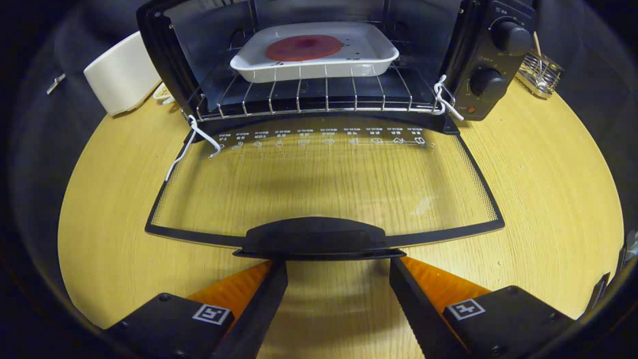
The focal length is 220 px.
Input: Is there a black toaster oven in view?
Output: yes
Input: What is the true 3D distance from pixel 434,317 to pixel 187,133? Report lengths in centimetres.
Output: 32.0
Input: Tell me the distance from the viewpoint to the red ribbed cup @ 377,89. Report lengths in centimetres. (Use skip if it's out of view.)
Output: skip
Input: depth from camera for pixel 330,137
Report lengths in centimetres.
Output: 22.4
